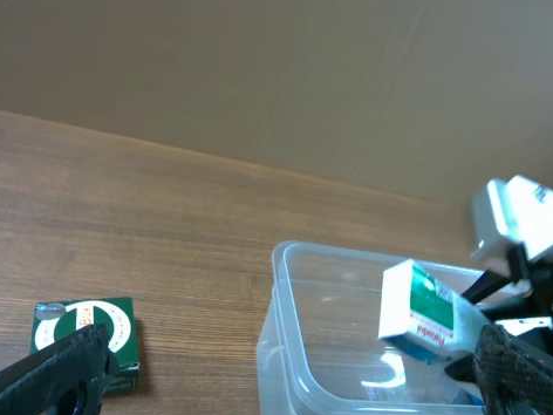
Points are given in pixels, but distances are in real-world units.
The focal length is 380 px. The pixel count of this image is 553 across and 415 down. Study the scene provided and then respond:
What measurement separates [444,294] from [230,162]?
1.392 ft

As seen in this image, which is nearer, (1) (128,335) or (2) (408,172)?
(1) (128,335)

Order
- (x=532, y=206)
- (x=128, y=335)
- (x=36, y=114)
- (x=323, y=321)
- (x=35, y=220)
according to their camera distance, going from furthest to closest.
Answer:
(x=36, y=114), (x=35, y=220), (x=323, y=321), (x=128, y=335), (x=532, y=206)

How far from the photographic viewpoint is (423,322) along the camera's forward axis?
0.217 m

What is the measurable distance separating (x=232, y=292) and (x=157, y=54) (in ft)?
1.129

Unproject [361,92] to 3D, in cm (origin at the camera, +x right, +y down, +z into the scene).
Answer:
(12.8, -17.3, 56.4)

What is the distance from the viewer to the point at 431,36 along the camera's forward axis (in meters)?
0.528

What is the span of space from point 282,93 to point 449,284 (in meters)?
0.362

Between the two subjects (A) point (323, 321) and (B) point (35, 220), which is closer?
(A) point (323, 321)

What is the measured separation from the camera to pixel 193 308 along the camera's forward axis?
1.080 ft

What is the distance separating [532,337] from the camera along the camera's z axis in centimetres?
19.4

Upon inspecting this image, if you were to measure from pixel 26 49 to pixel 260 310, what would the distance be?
45.1cm

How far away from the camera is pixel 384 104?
22.80 inches

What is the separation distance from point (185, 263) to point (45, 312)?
13.4 cm

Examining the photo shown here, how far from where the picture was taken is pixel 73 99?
53.8cm

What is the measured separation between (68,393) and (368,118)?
569mm

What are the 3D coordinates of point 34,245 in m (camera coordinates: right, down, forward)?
(-0.214, 0.034, 0.345)

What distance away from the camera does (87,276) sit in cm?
33.0

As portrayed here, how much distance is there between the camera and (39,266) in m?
0.325

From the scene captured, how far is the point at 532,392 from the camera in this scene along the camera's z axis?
0.071 metres

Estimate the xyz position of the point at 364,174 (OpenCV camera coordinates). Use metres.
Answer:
(0.152, -0.057, 0.645)

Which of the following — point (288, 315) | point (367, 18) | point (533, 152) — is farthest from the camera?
point (533, 152)

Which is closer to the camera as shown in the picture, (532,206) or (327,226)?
(532,206)
